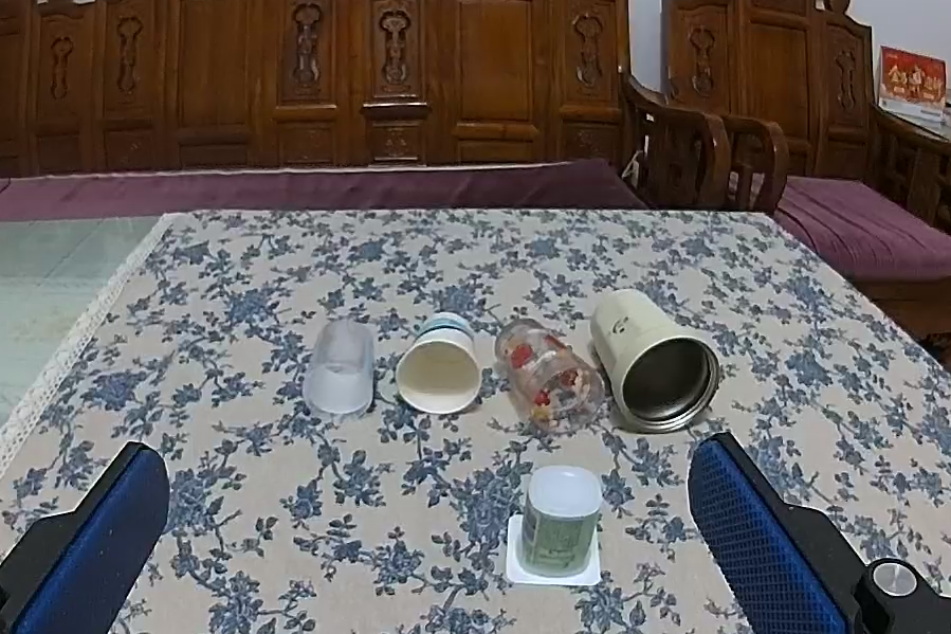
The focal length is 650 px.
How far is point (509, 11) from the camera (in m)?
1.558
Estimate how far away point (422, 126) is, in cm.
160.6
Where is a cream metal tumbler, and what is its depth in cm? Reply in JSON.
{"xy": [655, 360], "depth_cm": 54.4}
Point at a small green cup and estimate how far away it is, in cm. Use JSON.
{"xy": [562, 519], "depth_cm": 36.6}
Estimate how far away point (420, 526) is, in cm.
43.4
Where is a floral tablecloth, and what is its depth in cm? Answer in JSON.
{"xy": [327, 601], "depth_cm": 37.0}
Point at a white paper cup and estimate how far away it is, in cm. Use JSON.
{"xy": [438, 376], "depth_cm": 54.5}
